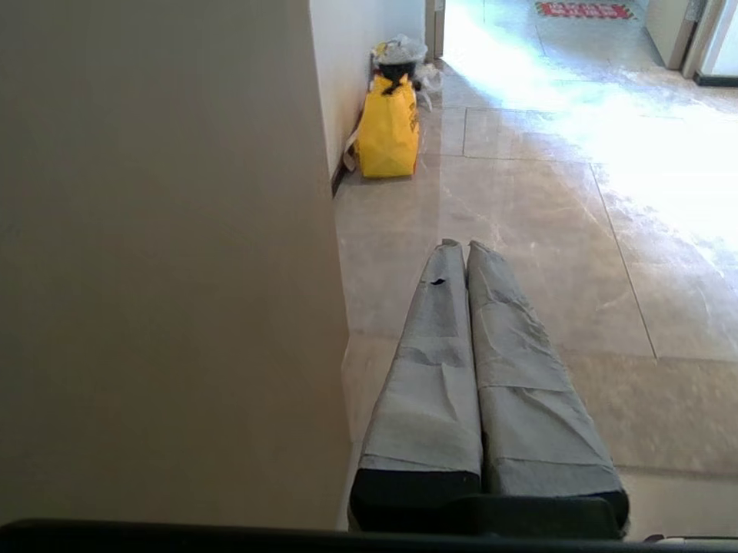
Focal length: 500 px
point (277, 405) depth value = 48 cm
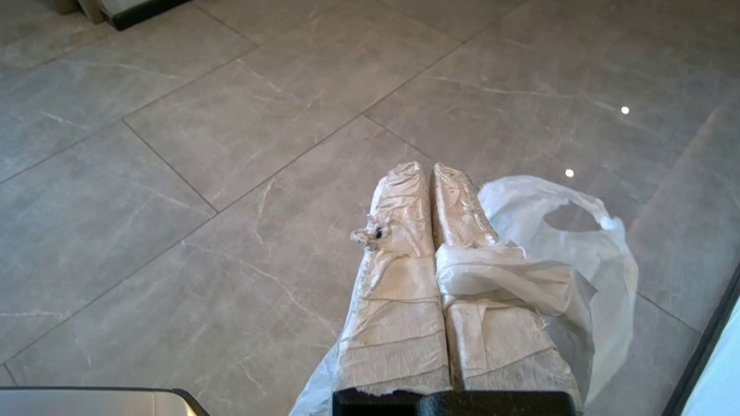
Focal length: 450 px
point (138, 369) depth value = 75 cm
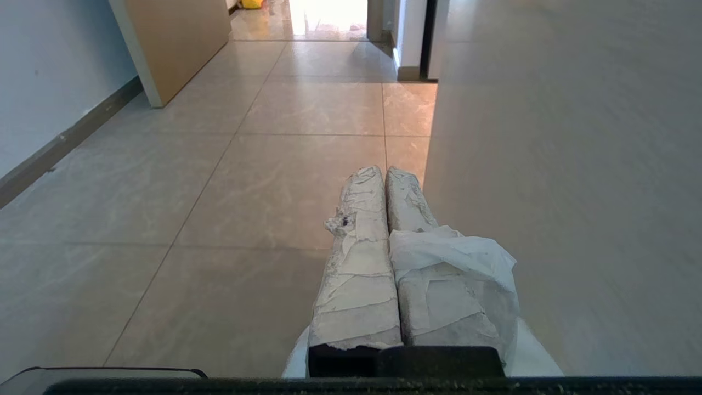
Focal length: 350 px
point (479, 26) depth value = 47 cm
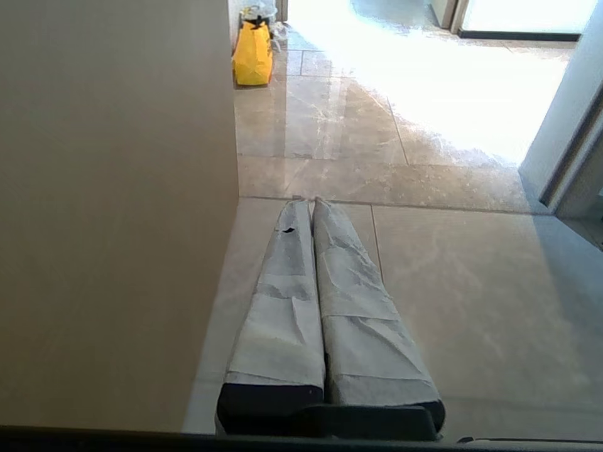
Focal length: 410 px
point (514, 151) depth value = 161 cm
